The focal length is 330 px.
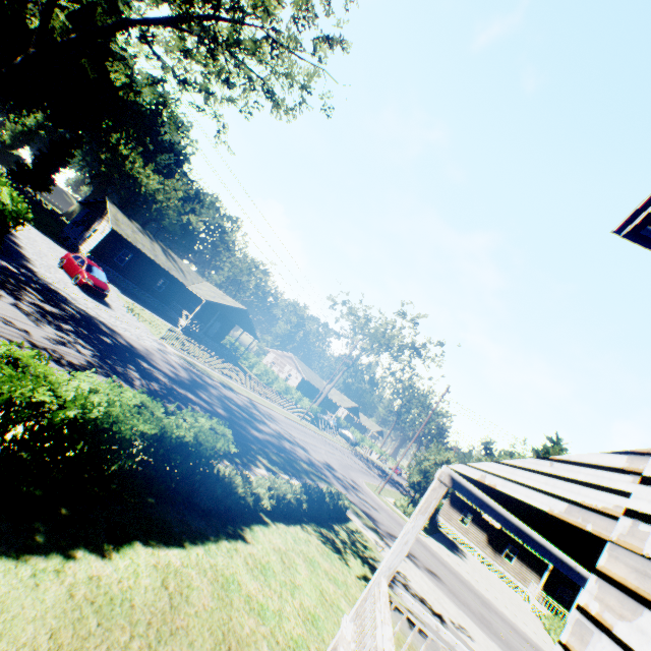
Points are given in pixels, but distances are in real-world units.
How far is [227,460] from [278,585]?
5.10 metres

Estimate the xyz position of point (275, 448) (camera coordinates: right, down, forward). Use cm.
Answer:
(-290, 707, 1877)

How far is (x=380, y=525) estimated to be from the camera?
19.5 metres

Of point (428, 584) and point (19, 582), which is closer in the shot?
point (19, 582)

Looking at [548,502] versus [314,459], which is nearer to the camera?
[548,502]

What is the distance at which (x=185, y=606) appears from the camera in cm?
531

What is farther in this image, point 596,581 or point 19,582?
point 19,582

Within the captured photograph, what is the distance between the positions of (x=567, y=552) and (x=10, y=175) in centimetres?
8332

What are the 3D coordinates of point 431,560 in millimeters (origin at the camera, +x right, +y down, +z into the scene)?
(6638, 14706, 20328)

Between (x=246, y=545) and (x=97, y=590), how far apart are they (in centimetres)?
408

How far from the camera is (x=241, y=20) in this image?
719 inches

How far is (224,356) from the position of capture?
4084cm

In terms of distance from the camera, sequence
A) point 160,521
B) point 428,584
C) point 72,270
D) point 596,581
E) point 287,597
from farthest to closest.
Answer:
point 72,270 > point 428,584 > point 287,597 > point 160,521 > point 596,581

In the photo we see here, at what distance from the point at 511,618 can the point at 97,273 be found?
116 feet

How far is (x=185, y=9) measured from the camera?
16.7 m

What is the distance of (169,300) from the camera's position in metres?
39.3

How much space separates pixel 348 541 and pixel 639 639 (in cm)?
1363

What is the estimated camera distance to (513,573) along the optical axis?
33875 millimetres

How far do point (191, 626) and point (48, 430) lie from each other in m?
3.74

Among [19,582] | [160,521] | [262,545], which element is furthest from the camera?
[262,545]

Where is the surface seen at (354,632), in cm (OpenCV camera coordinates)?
(52, 547, 581)

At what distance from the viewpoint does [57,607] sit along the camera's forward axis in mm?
4043

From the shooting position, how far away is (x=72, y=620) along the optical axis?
13.2ft
